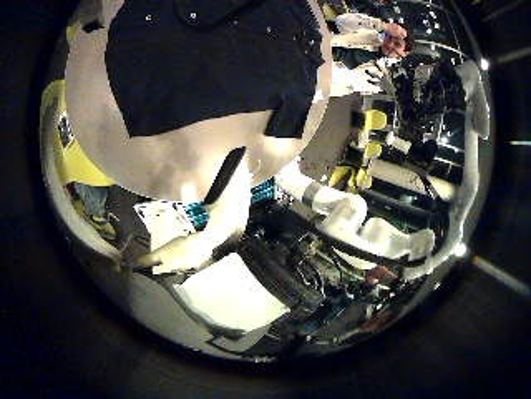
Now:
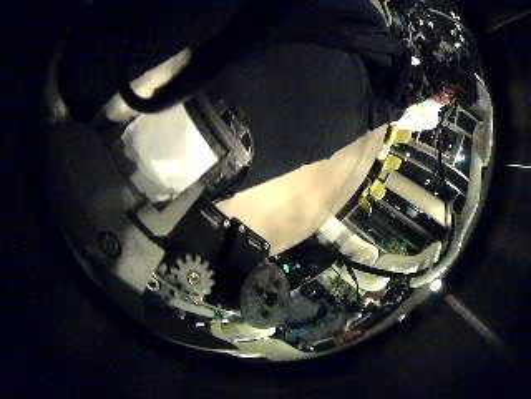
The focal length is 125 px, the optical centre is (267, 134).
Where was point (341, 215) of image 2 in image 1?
hidden
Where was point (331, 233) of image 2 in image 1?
[296, 188]
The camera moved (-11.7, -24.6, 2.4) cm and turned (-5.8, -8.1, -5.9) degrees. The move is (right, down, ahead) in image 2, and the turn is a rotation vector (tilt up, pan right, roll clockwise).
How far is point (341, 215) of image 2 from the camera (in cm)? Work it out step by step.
In image 1: hidden, so can't triangulate
Depth by eye ≈ 300.1 cm
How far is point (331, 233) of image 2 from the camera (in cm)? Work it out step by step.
In image 1: (296, 188)
Lens distortion: too large to triangulate
Depth by eye ≈ 39.2 cm
